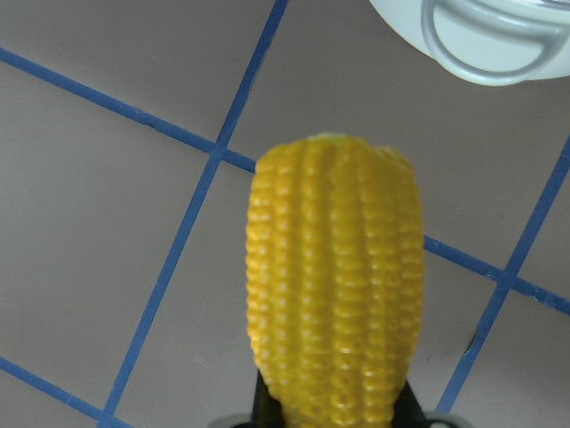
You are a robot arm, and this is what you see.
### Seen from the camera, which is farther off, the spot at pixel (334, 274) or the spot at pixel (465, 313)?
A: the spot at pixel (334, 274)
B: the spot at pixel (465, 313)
B

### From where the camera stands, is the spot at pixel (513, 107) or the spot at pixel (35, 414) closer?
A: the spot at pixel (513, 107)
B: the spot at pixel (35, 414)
A

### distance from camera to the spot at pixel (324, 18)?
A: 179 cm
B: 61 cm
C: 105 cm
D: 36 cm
D

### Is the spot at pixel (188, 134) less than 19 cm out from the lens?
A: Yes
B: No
B

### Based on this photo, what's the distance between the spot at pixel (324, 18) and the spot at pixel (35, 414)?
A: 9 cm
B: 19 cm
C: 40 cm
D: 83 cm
C

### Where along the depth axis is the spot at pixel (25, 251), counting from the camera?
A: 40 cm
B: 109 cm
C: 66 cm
A

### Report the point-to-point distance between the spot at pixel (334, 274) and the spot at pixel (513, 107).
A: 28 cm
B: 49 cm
A

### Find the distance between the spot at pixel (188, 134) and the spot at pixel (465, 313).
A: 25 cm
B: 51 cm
A

